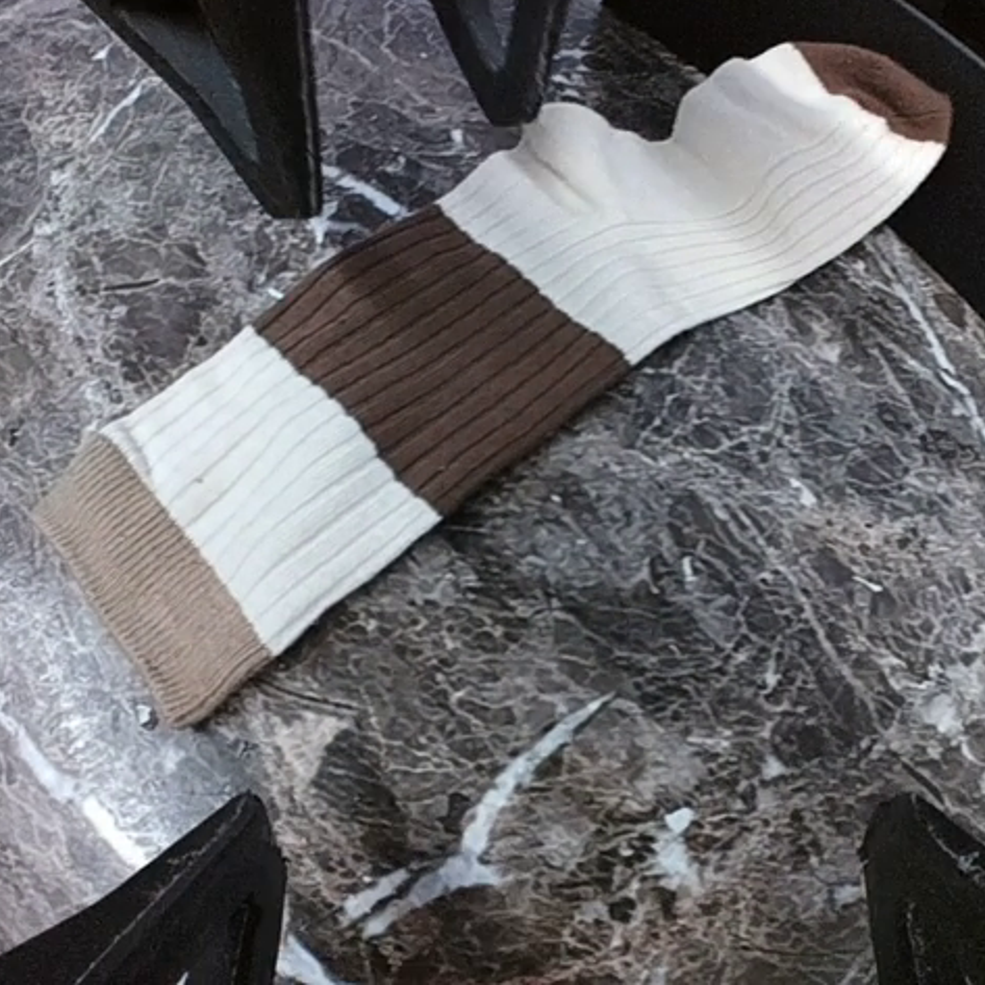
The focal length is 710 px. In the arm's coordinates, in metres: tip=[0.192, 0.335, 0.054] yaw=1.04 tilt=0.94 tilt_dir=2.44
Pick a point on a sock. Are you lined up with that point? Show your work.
Sock: pixel (263, 486)
Where the gripper would land if it went straight down: (529, 842)
Error right in the image ~ -0.062 m
Error up in the image ~ 0.072 m
Image right, in the arm's axes = (cos(yaw), sin(yaw)) = (cos(1.04), sin(1.04)) = (0.506, 0.862)
Image up, in the arm's axes = (-sin(yaw), cos(yaw)) = (-0.862, 0.506)
Move = error right * image right + error up * image up = -0.062 * (0.506, 0.862) + 0.072 * (-0.862, 0.506) = (-0.093, -0.017) m
Goal = tip + move = (0.192, 0.335) + (-0.093, -0.017) = (0.099, 0.318) m
Length of the move = sqrt((-0.093)**2 + (-0.017)**2) = 0.095 m
Lined up (within 0.02 m)? 0.095 >= 0.02, so no
